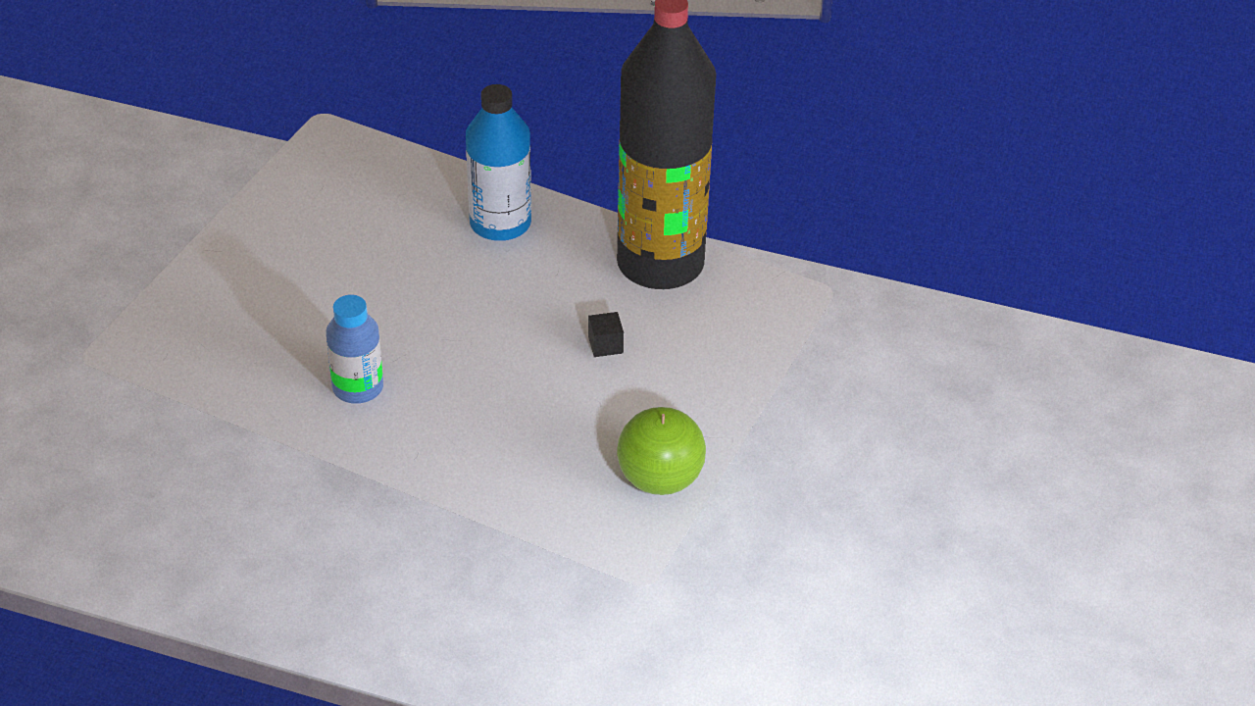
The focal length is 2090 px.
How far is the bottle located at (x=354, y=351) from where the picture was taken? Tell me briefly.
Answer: Along the camera's viewing axis, the bottle located at (x=354, y=351) is 1.90 metres out.
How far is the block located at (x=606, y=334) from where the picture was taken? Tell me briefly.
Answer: Along the camera's viewing axis, the block located at (x=606, y=334) is 1.98 metres out.
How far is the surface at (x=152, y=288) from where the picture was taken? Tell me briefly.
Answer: Along the camera's viewing axis, the surface at (x=152, y=288) is 2.05 metres out.
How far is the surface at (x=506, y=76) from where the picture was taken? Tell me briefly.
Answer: Along the camera's viewing axis, the surface at (x=506, y=76) is 3.73 metres out.
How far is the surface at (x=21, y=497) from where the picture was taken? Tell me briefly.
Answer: Along the camera's viewing axis, the surface at (x=21, y=497) is 1.86 metres out.
